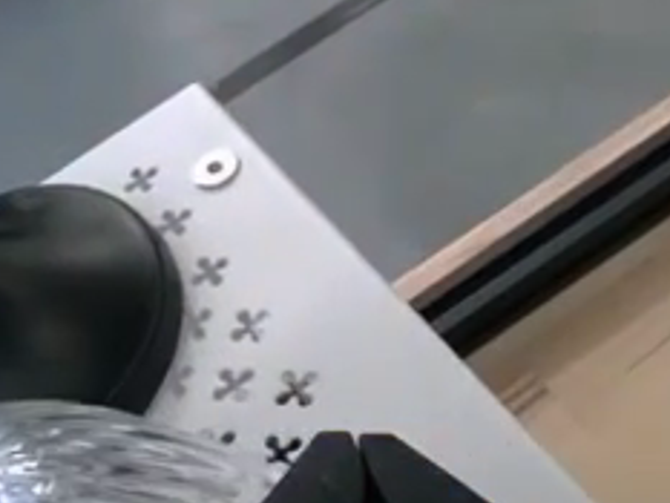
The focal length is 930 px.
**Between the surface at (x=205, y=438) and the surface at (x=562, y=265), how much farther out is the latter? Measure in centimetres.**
19.1 cm

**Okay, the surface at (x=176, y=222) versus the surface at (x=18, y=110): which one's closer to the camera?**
The surface at (x=176, y=222)

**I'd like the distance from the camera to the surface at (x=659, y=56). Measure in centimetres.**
163.7 cm

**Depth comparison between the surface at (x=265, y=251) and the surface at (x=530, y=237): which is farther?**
The surface at (x=530, y=237)

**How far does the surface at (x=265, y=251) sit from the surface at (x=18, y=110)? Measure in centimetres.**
205.0 cm

